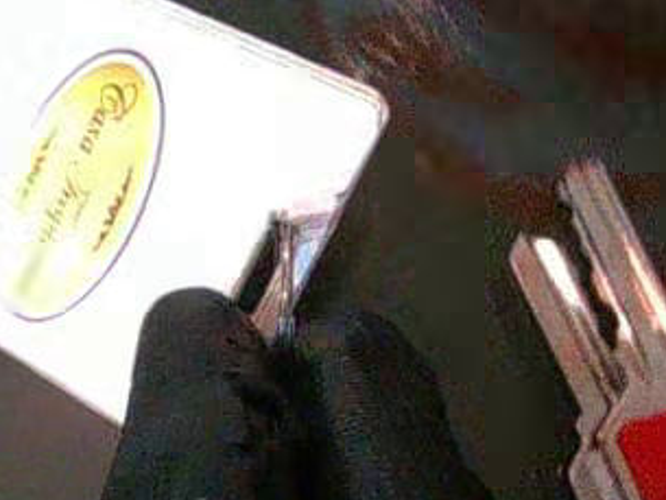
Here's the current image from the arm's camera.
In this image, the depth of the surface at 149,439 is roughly 0.07 m.
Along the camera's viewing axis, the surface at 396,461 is 0.07 m out.
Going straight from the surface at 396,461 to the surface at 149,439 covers 0.02 m.
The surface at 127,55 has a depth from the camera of 0.14 m.
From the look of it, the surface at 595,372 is 0.11 m from the camera.
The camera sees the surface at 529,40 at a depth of 0.13 m.
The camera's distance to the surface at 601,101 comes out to 0.13 m.
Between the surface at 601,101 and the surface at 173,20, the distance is 0.06 m.
